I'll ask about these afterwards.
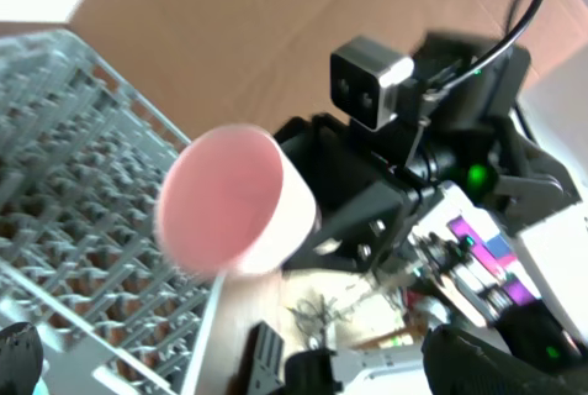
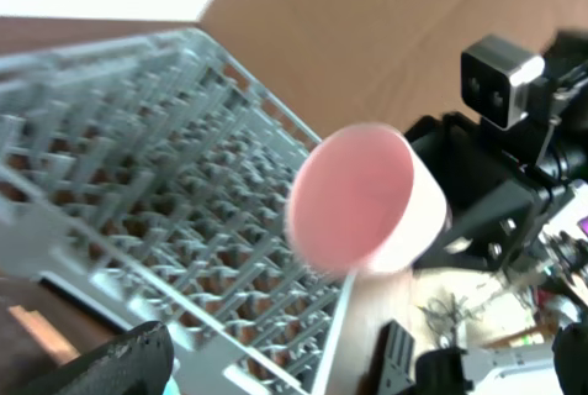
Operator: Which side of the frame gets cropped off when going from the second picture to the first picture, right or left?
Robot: left
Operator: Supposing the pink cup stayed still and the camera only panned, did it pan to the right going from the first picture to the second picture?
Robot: no
